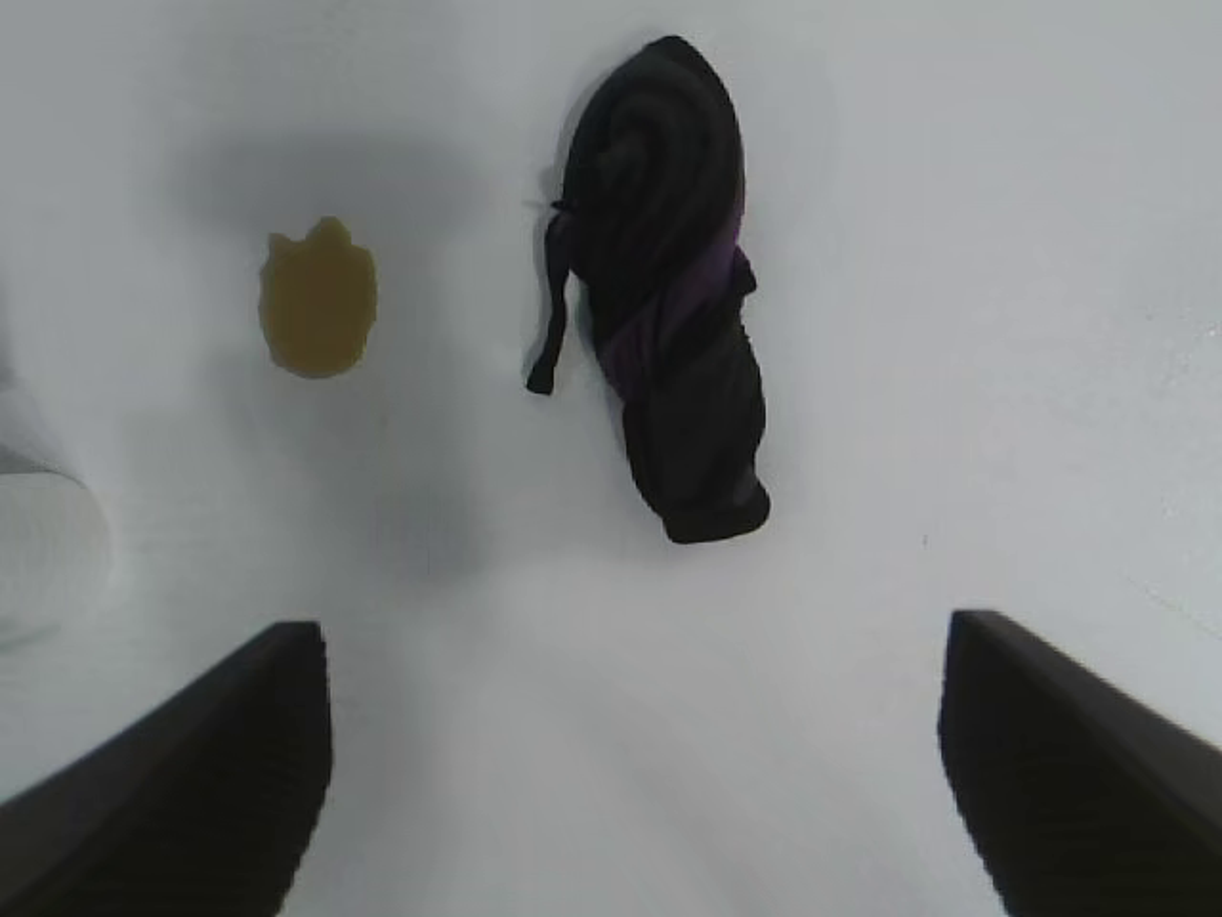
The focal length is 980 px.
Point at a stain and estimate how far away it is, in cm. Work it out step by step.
Location: (317, 298)
Opposite edges: (317, 220), (317, 377)
Size in the image = 377 - 220 = 157 px
Physical size: about 4.7 cm
Depth = focal length * physical size / size in the image = 980 * 4.7 / 157 = 29.3 cm
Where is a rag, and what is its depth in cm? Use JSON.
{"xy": [674, 325], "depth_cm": 24.9}
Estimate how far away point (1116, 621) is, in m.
0.245
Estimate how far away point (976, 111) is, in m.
0.254
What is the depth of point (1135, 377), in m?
0.245
